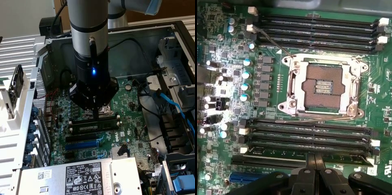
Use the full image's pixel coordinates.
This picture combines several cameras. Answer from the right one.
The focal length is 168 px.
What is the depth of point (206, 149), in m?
0.21
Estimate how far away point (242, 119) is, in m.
0.19
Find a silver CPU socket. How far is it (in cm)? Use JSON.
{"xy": [322, 87], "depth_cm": 20.3}
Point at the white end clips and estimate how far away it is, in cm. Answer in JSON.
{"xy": [374, 142], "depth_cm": 18.6}
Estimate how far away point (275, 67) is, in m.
0.20
